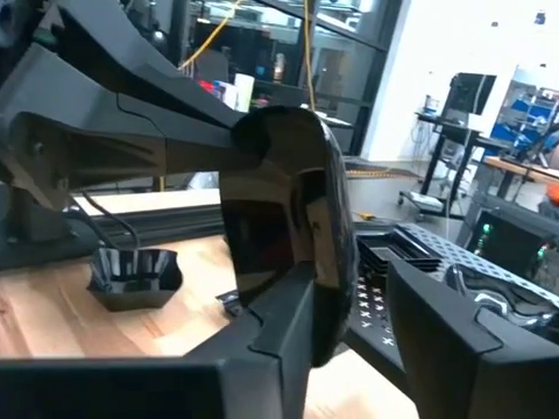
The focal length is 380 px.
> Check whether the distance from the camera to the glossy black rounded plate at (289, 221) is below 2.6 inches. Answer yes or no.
No.
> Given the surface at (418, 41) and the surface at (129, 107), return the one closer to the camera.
From the camera's viewpoint, the closer of the surface at (418, 41) and the surface at (129, 107) is the surface at (129, 107).
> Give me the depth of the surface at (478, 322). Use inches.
The camera depth at the surface at (478, 322) is 2.5 inches.
